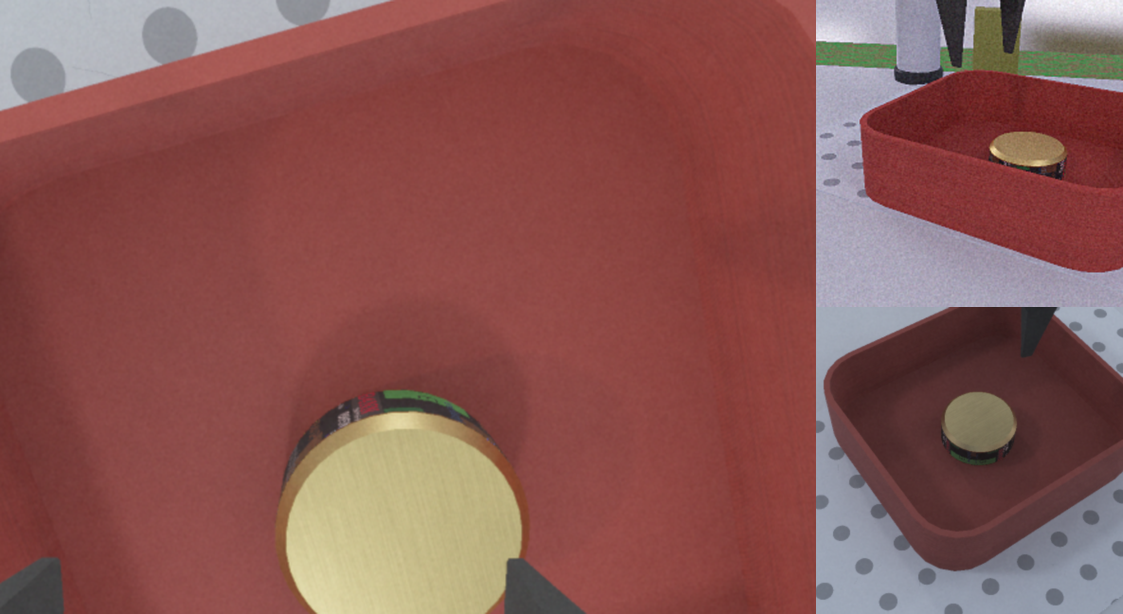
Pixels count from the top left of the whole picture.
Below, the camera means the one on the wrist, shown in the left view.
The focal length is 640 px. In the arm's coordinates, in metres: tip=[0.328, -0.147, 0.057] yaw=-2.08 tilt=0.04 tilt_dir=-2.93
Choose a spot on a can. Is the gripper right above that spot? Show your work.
Can: pixel (398, 519)
Where the gripper would land: (307, 386)
Gap right in the picture ≈ 0.030 m
Gap up in the picture ≈ -0.035 m
Picture right, in the arm's axes = (cos(yaw), sin(yaw)) = (cos(-2.08), sin(-2.08)) = (-0.487, -0.873)
Picture up, in the arm's axes = (-sin(yaw), cos(yaw)) = (0.873, -0.487)
Move = gap right × picture right + gap up × picture up = 0.030 × (-0.487, -0.873) + (-0.035) × (0.873, -0.487) = (-0.045, -0.009) m
Goal = tip + move = (0.328, -0.147) + (-0.045, -0.009) = (0.283, -0.156) m
Length of the move = √((-0.045)² + (-0.009)²) = 0.046 m
Lined up (within 0.02 m)? 0.046 ≥ 0.02, so no
